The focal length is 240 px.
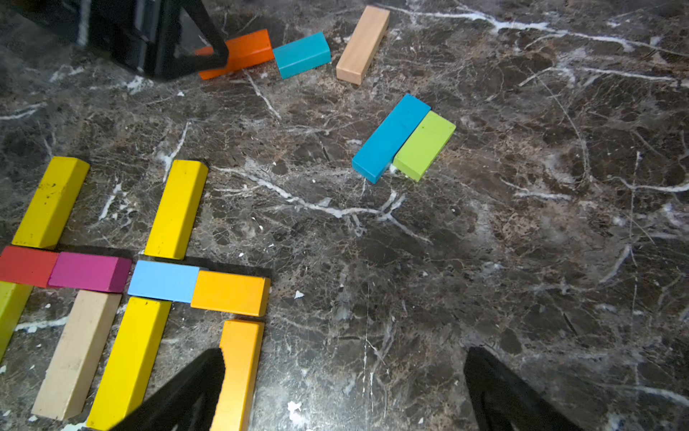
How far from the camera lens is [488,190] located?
227 millimetres

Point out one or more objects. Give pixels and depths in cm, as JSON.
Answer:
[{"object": "green block", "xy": [424, 144], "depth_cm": 22.9}, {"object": "blue bar", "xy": [391, 138], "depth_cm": 23.4}]

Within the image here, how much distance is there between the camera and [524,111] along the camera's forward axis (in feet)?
0.81

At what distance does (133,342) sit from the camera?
0.20 meters

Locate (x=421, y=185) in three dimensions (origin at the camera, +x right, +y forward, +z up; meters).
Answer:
(0.078, 0.234, 0.032)

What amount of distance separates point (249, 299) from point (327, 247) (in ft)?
0.25

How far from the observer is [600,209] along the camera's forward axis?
215 mm

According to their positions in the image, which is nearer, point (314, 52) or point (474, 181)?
point (474, 181)

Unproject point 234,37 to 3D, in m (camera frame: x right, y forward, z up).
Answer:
(-0.134, 0.305, 0.216)

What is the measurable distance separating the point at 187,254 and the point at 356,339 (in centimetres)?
17.3

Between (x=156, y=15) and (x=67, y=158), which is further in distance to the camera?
(x=67, y=158)

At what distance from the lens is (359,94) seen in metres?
0.27

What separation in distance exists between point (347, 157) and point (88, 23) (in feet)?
0.63

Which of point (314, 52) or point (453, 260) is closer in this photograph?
point (453, 260)

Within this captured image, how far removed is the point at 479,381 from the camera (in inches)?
3.36

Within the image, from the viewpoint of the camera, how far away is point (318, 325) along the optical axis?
0.669 ft

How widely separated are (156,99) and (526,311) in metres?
0.43

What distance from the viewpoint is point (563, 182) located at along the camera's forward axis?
0.22 metres
